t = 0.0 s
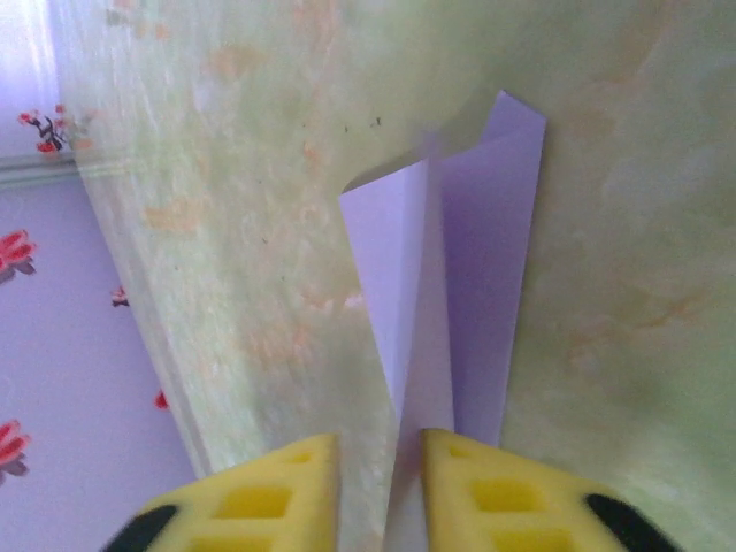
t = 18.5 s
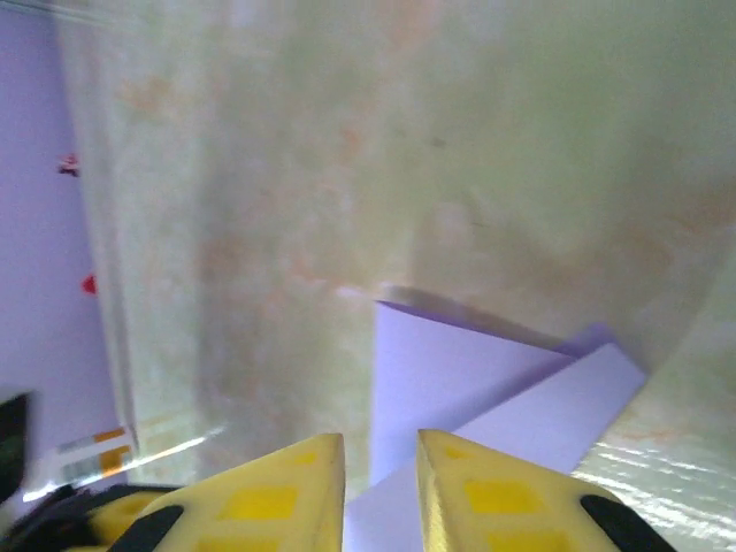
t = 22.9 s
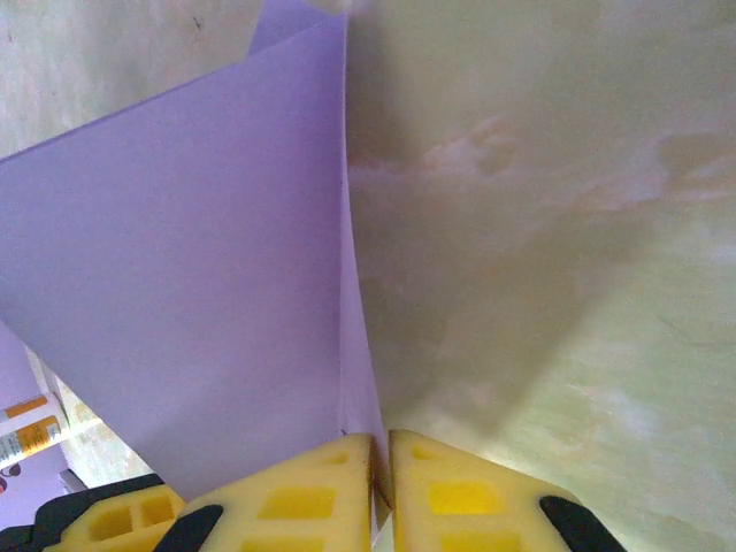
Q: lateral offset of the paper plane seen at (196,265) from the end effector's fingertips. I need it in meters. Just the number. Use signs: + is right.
-0.037
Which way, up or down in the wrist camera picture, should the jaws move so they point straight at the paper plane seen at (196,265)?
up
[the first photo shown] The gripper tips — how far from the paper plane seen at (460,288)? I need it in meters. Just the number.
0.049
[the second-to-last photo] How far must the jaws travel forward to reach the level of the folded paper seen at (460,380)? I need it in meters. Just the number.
0.045
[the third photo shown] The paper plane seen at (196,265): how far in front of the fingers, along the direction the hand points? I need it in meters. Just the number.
0.014
